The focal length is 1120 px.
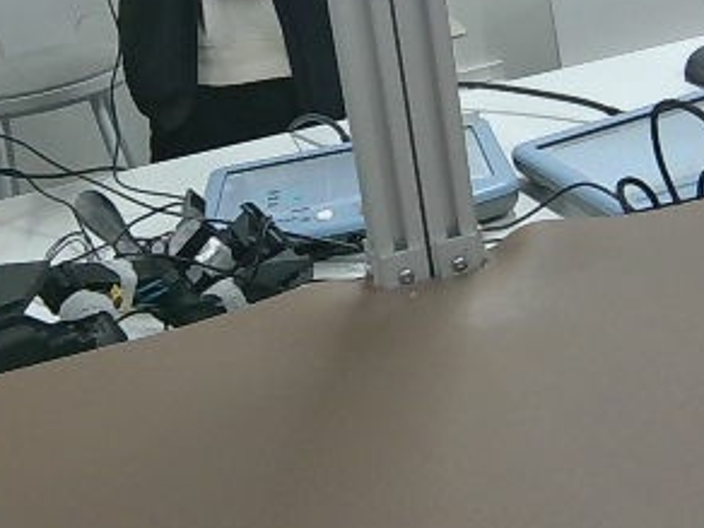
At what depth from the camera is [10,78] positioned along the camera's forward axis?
215.4 centimetres

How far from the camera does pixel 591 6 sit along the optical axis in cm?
222.8

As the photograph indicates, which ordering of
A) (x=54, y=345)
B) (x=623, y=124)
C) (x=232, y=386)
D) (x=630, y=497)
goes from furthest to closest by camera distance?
(x=623, y=124) > (x=54, y=345) > (x=232, y=386) > (x=630, y=497)

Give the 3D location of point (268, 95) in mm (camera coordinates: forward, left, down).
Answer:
(1519, 114, -231)

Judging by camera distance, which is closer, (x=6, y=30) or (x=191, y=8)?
(x=191, y=8)

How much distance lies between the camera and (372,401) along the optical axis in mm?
564

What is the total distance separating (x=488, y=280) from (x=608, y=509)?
21.5 centimetres

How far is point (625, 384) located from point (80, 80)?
68.00 inches

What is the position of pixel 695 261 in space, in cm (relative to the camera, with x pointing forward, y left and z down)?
(64.2, -19.3, -0.2)

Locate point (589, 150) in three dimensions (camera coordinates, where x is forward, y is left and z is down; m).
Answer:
(1.034, -0.218, -0.105)

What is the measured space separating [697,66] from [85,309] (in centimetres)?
76.7

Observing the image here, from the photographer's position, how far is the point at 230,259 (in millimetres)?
914

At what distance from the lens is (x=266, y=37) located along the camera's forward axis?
1479 millimetres

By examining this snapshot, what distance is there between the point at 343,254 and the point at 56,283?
268 mm

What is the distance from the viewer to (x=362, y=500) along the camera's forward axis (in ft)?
1.619

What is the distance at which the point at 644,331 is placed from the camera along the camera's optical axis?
0.581 metres

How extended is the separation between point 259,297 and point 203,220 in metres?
0.118

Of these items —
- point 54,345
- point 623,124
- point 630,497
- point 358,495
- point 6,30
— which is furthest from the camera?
point 6,30

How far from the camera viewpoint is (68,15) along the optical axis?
2345mm

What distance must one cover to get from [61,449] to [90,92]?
1.615 m

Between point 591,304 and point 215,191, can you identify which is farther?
point 215,191

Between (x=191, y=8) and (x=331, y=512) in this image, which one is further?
(x=191, y=8)

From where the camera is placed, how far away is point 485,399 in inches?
21.63
